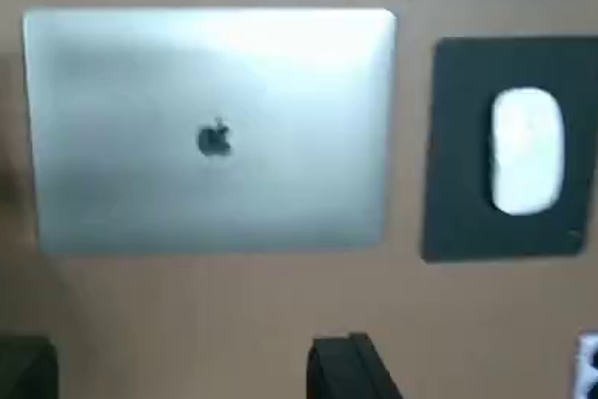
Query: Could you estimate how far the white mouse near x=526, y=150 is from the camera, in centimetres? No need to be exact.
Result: about 51 centimetres
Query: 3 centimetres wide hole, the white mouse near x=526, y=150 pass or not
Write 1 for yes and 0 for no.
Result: 0
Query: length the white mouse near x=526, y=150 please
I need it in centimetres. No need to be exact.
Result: about 11 centimetres
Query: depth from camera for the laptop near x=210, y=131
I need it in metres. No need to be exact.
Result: about 0.51 metres
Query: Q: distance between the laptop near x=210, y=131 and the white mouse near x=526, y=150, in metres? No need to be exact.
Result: about 0.27 metres
